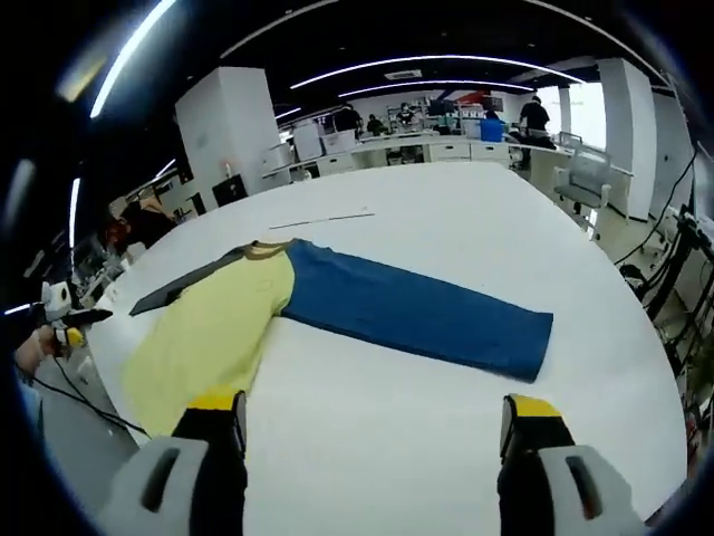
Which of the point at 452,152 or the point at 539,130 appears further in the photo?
the point at 539,130

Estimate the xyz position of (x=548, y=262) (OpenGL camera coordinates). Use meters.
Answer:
(0.256, 0.030, -0.266)

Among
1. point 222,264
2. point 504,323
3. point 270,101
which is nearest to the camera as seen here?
point 504,323

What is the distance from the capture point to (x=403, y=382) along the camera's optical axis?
0.187 meters

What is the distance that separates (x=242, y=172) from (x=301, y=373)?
2.748 metres

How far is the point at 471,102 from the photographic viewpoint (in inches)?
163.52

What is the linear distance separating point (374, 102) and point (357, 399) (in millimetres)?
6319

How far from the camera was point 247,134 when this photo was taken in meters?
2.085

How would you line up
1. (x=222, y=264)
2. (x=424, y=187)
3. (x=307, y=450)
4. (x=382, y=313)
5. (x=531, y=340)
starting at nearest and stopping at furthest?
1. (x=307, y=450)
2. (x=531, y=340)
3. (x=382, y=313)
4. (x=222, y=264)
5. (x=424, y=187)

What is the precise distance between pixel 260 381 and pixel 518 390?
24.0 cm

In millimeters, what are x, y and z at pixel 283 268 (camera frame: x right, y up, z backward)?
(-142, 26, -372)

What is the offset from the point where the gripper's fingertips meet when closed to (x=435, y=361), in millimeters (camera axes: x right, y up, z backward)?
(48, -13, -69)

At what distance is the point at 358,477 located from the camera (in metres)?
0.126

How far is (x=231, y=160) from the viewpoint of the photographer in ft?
6.819

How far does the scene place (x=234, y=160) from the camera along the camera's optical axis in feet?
6.833

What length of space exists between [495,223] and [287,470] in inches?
18.15

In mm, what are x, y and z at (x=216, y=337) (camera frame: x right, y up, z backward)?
(-207, -73, -266)

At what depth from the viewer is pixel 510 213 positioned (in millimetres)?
404

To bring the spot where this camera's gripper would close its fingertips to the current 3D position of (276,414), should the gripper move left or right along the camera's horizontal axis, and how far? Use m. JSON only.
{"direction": "left", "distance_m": 0.095}

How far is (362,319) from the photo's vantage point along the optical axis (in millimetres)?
251

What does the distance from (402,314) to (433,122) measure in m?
5.737

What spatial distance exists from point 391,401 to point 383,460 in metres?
0.051

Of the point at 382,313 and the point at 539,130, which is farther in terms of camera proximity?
the point at 539,130

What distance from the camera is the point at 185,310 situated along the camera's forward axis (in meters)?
0.335

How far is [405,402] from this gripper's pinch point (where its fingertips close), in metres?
0.061

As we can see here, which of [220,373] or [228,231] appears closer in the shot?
[220,373]

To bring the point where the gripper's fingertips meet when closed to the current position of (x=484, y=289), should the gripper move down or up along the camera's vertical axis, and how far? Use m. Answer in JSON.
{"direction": "up", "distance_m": 0.049}
